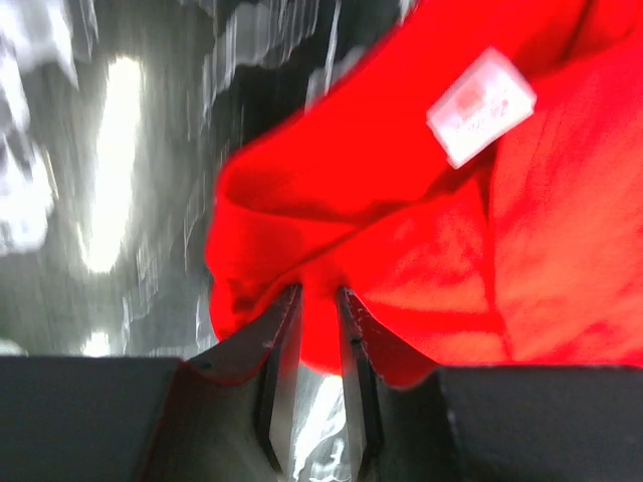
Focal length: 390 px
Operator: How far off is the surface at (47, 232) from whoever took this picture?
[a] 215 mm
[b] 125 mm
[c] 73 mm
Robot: b
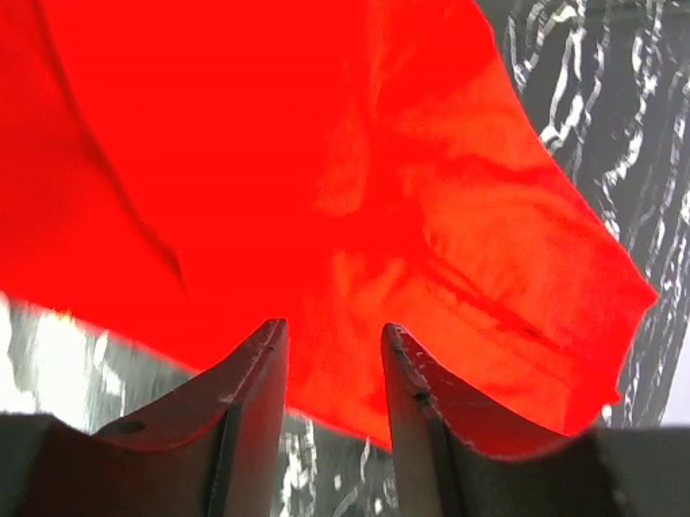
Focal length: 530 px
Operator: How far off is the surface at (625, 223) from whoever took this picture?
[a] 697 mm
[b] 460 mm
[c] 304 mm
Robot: b
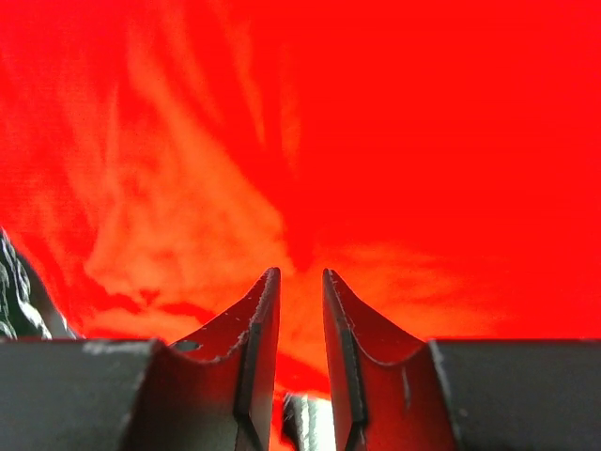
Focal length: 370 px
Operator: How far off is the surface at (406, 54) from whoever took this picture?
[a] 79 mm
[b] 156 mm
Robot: b
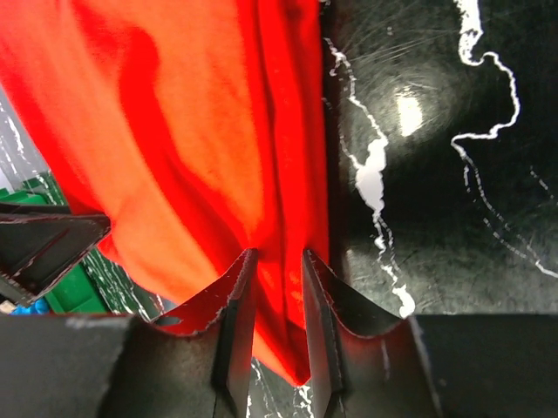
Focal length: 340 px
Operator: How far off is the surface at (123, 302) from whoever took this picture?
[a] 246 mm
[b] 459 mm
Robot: b
